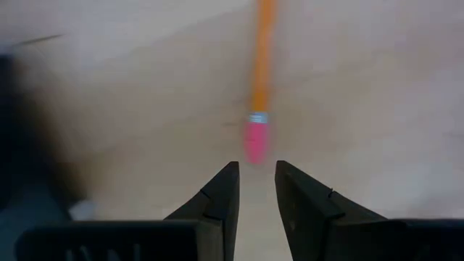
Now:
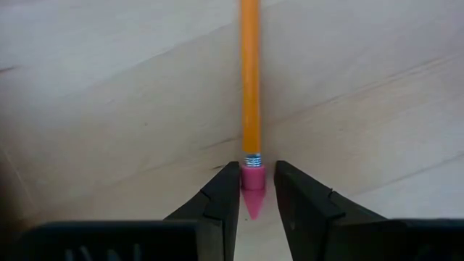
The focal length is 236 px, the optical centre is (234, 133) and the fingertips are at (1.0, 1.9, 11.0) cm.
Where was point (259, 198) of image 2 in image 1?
[263, 147]
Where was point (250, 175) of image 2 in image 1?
[258, 128]
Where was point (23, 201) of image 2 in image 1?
[68, 147]
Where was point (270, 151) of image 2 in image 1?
[275, 111]
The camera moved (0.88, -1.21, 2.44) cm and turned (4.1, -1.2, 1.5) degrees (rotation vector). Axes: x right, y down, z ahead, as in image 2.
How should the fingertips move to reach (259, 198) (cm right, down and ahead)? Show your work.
Match in image 1: (263, 147)
Lens distortion: small
Corrected for the turn = (263, 147) rotated by (-4.1, 1.2, -1.5) degrees = (269, 163)
Disparity in y = 163 - 198 = -35 px
Pixels from centre = 163 - 133 = 30 px
Depth = (focal length * move down - pixels from centre * move ahead) / disparity = (236 * (-1.21) - 30 * 2.44) / (-35) = (-285.56 - 73.2) / (-35) = -358.76 / (-35) = 10.3 cm
Right of the camera = (x - centre x) * depth / focal length = (259 - 234) * 10.3 / 236 = 1.1 cm
Down from the camera = (y - centre y) * depth / focal length = (198 - 133) * 10.3 / 236 = 2.8 cm
From the fingertips = (right, down, depth) - fingertips = (1.1, 2.8, 10.3) - (1.0, 1.9, 11.0) = (0.1, 0.9, -0.7) cm
Between the fingers? yes
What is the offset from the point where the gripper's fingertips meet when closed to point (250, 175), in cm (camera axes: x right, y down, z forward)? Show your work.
Match in image 1: (258, 128)
Lens distortion: small
Corrected for the turn = (258, 128) rotated by (-4.1, 1.2, -1.5) degrees = (263, 144)
Disparity in y = 144 - 175 = -31 px
Pixels from centre = 144 - 133 = 11 px
Depth = (focal length * move down - pixels from centre * move ahead) / disparity = (236 * (-1.21) - 11 * 2.44) / (-31) = (-285.56 - 26.84) / (-31) = -312.4 / (-31) = 10.1 cm
Right of the camera = (x - centre x) * depth / focal length = (250 - 234) * 10.1 / 236 = 0.7 cm
Down from the camera = (y - centre y) * depth / focal length = (175 - 133) * 10.1 / 236 = 1.8 cm
From the fingertips = (right, down, depth) - fingertips = (0.7, 1.8, 10.1) - (1.0, 1.9, 11.0) = (-0.3, -0.1, -0.9) cm
Between the fingers? yes
